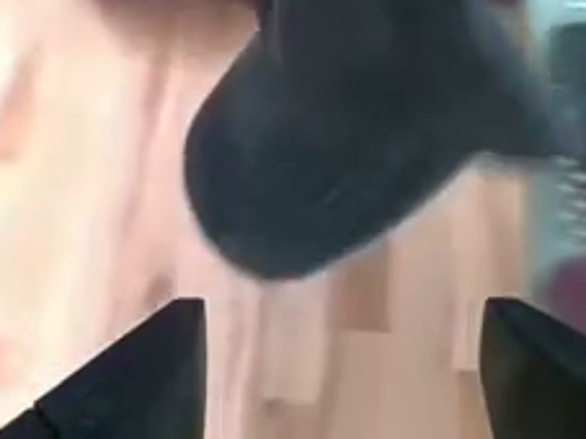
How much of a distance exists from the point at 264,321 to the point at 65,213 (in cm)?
15.9

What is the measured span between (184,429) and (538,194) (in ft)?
1.206

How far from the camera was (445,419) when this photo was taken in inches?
20.84

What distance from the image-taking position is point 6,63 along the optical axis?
0.636 metres

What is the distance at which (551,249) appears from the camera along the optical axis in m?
0.415

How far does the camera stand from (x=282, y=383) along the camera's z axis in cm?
53.4

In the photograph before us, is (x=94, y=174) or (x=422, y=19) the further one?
(x=94, y=174)

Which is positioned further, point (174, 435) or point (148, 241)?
point (148, 241)

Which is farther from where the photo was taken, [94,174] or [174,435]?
[94,174]

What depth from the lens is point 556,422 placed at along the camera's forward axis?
0.084 metres

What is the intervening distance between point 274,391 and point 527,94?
391 millimetres

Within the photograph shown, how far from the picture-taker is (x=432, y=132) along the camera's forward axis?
0.612 feet

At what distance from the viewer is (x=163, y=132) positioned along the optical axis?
2.014 feet

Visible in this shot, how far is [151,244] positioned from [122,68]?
0.500 ft

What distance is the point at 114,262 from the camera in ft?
1.855

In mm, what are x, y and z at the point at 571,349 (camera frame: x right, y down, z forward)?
(29, 14, 89)

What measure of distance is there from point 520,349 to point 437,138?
3.98 inches

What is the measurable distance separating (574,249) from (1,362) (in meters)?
0.351

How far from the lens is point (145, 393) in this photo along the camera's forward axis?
0.253 ft

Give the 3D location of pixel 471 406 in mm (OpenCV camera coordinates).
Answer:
(112, 117, 534)

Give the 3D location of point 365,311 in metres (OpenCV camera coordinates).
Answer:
(0.047, 0.060, 0.559)

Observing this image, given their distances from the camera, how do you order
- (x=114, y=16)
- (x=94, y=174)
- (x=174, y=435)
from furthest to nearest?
1. (x=114, y=16)
2. (x=94, y=174)
3. (x=174, y=435)

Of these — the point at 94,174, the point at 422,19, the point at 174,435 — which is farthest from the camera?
the point at 94,174
